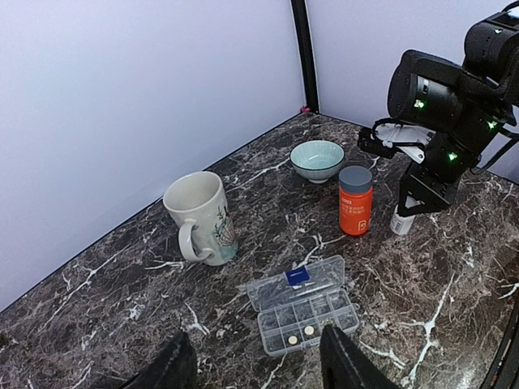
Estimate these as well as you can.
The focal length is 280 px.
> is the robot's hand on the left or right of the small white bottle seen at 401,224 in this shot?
left
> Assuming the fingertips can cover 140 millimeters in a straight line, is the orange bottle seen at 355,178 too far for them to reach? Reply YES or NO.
YES
